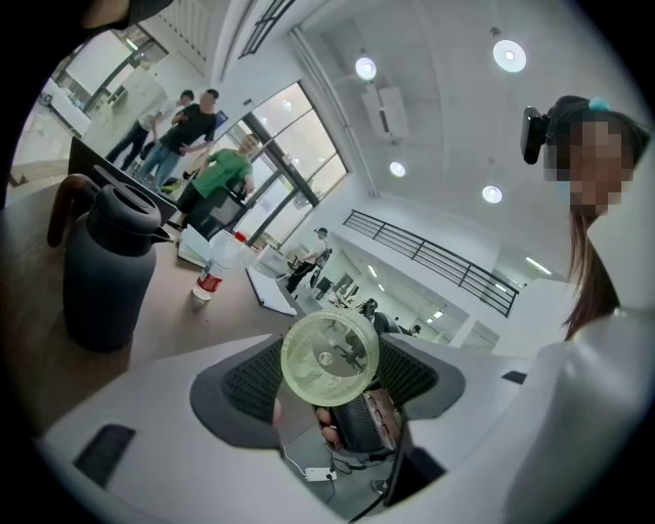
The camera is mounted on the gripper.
The z-distance from the camera to the spot at pixel (258, 230) is 14 feet.
The range from the camera to the spot at pixel (298, 140) is 12 feet.
Taking depth into account, the spot at pixel (377, 219) and the spot at pixel (389, 386) are 19 feet apart.
The spot at pixel (368, 183) sits 19 feet from the camera.
